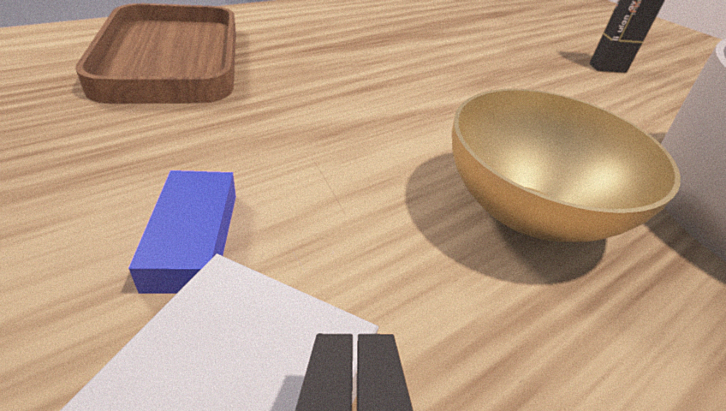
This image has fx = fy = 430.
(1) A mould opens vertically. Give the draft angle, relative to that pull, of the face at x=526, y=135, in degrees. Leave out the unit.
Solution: 34
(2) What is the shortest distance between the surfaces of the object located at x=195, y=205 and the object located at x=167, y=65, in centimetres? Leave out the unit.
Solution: 9.5
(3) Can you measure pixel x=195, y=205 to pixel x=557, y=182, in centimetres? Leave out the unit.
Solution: 19.5
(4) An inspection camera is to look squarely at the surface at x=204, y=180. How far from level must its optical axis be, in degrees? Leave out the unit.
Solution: 90
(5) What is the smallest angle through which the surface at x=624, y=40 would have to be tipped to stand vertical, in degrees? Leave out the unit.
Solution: 0
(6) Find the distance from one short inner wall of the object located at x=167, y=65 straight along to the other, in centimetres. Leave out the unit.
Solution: 13.6
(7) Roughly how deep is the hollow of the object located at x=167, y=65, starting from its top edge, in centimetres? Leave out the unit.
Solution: 1.3
